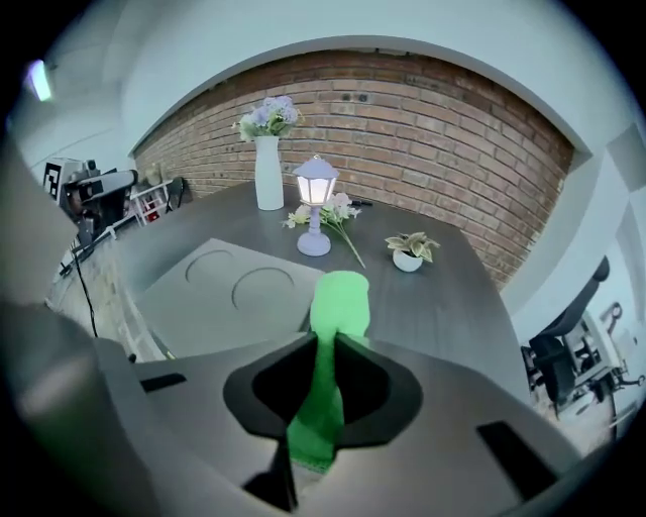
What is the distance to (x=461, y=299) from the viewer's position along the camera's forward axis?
0.251 meters

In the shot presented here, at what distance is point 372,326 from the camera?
0.207 meters

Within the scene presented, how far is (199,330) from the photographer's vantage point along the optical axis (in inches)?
5.09

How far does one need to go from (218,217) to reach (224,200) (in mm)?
189

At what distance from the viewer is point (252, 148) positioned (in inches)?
28.42

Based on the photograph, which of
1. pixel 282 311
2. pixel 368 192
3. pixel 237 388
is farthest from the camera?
pixel 368 192

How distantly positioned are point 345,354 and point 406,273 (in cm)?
26.9

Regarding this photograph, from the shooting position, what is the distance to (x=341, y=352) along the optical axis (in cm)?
9.1

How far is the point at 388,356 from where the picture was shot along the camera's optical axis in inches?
2.66

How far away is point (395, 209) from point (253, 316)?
660 millimetres

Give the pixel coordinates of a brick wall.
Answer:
(404, 122)

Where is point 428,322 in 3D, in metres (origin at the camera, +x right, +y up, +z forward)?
(0.167, -0.101, 0.212)

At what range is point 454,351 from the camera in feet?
0.559

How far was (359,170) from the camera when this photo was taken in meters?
0.616

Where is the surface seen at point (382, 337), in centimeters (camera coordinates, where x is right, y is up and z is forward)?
(7.8, -10.8, 19.3)

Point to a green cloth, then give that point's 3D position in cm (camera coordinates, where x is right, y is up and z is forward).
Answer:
(338, 304), at (0.9, -3.2, 11.0)

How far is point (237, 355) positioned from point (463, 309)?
360 mm

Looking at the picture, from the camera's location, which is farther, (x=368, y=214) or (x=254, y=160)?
(x=254, y=160)

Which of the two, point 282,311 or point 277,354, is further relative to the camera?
point 282,311
